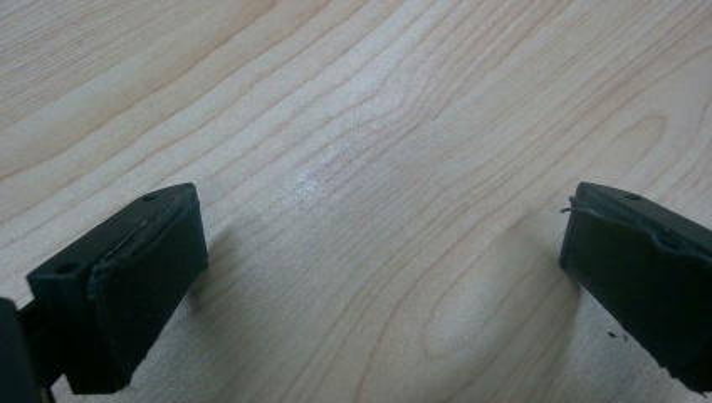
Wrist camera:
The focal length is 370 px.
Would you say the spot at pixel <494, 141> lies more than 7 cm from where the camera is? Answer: yes
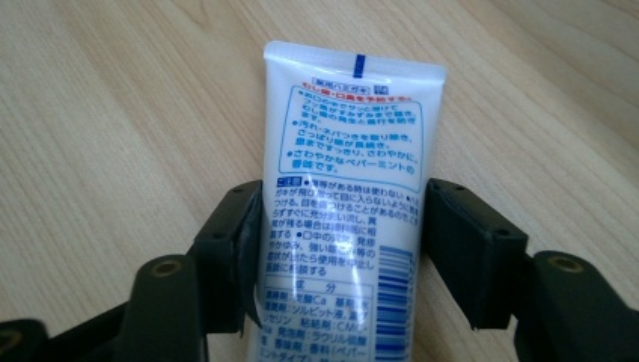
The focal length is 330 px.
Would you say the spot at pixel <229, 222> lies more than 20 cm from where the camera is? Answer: no
